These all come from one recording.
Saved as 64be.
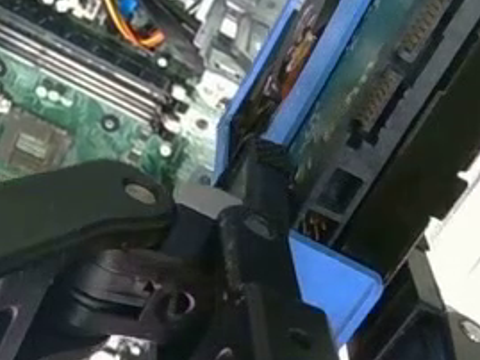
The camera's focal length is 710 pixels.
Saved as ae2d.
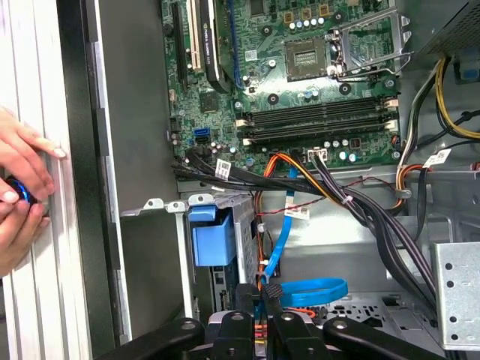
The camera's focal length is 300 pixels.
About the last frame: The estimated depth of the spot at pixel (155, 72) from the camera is 31.8 centimeters.
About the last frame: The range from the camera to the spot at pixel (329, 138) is 30.7 centimeters.
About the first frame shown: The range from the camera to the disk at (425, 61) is 11.7 centimeters.
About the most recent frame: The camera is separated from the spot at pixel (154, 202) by 20.0 centimeters.
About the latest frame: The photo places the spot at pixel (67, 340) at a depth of 40.8 centimeters.
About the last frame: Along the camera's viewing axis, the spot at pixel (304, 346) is 9.0 centimeters out.
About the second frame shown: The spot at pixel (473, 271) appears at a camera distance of 16.1 centimeters.
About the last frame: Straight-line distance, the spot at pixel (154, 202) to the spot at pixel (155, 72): 17.9 centimeters.
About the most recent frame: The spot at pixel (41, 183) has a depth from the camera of 37.8 centimeters.
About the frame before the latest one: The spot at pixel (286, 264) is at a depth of 11.1 centimeters.
